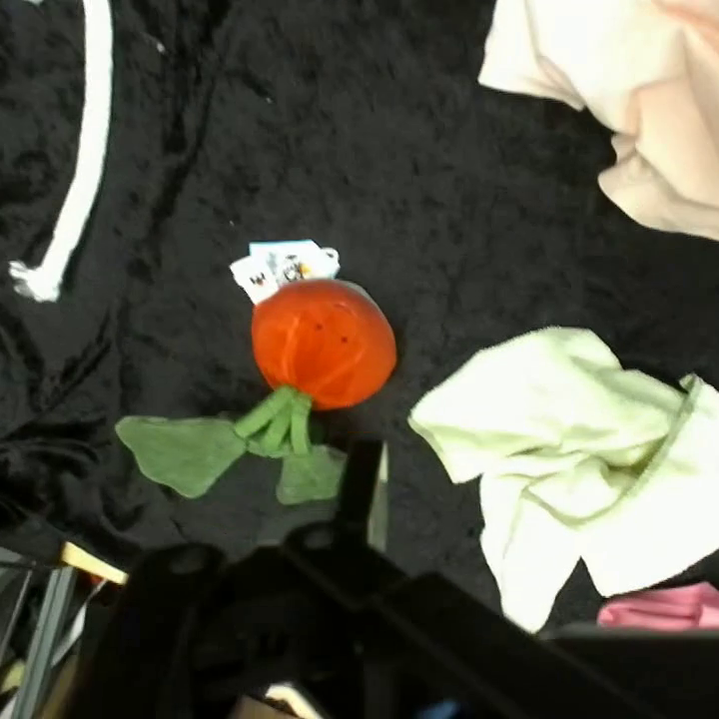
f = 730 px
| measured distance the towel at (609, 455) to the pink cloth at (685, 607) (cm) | 12.3 |
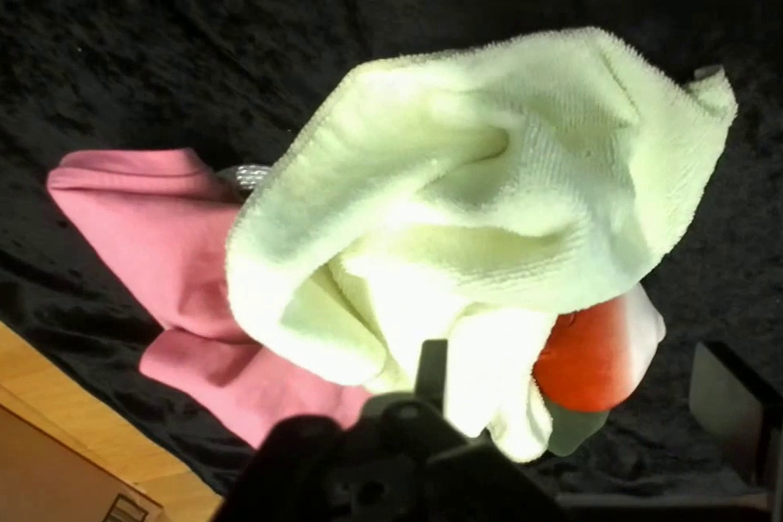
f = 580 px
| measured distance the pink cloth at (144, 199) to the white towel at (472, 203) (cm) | 15.5 |
